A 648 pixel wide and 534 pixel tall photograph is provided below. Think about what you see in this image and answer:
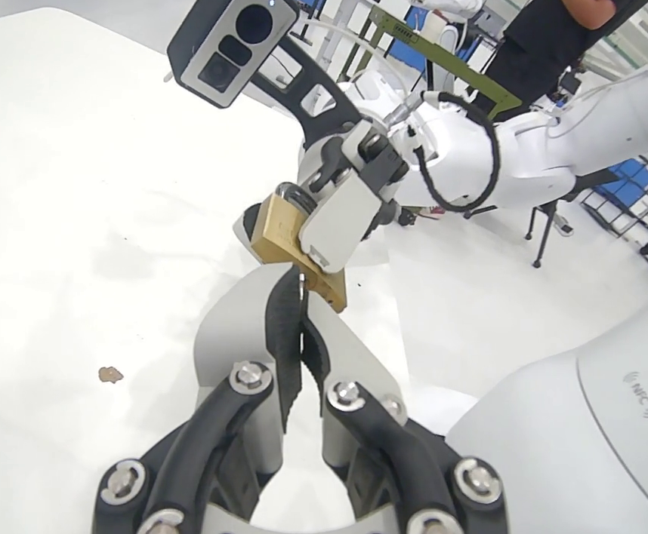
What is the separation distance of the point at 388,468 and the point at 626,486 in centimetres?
31.4

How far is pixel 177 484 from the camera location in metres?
0.062

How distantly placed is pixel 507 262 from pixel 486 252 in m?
0.201

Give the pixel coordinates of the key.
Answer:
(301, 283)

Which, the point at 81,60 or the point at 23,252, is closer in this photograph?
the point at 23,252

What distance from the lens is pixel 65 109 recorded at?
38.5 cm

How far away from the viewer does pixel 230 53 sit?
0.185m

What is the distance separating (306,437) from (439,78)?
9.028 feet

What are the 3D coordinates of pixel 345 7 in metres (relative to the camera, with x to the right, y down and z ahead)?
(0.123, -1.480, 2.141)

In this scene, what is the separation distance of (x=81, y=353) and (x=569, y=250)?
14.322 ft

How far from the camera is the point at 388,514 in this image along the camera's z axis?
61 millimetres

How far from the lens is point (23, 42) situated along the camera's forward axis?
43.9 cm

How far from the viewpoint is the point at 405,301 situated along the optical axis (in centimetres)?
166.8

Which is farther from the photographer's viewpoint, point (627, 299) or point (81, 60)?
point (627, 299)

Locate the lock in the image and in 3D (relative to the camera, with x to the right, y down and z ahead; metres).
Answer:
(280, 229), at (-0.016, -0.014, 0.136)

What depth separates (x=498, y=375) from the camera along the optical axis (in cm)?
161.5

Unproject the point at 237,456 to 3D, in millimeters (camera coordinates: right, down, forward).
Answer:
(-19, 42, 77)

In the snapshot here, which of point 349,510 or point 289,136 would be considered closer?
point 349,510

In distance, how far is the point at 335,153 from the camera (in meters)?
0.174
